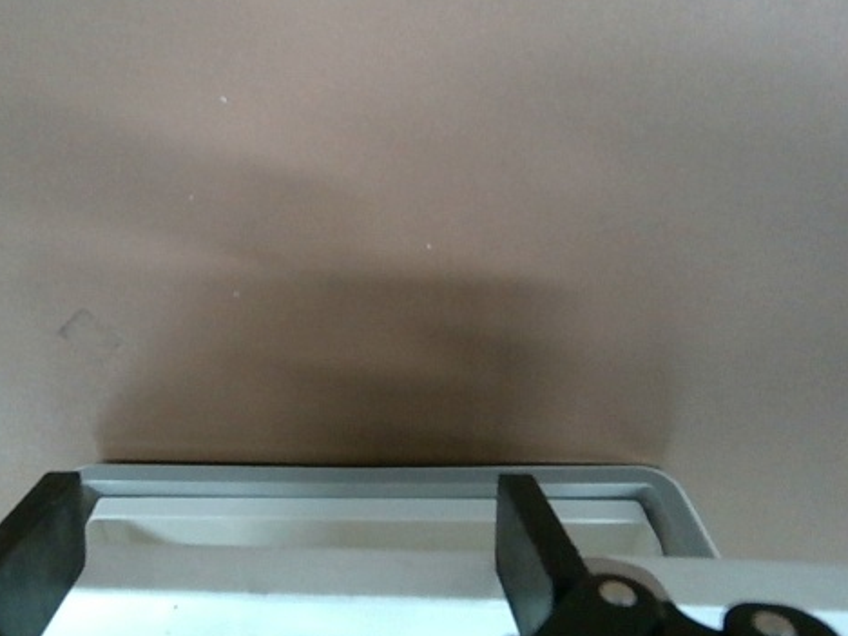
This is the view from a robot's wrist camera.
[request] Which way to the gray handle at (x=383, y=482) from the tool tip, left or right?
1) right
2) left
[reply] 1) right
[request] What's the along-axis gap between the gripper tips and the gray handle at (x=383, y=482)?
1) 26.8 centimetres
2) 15.1 centimetres
[reply] 2) 15.1 centimetres
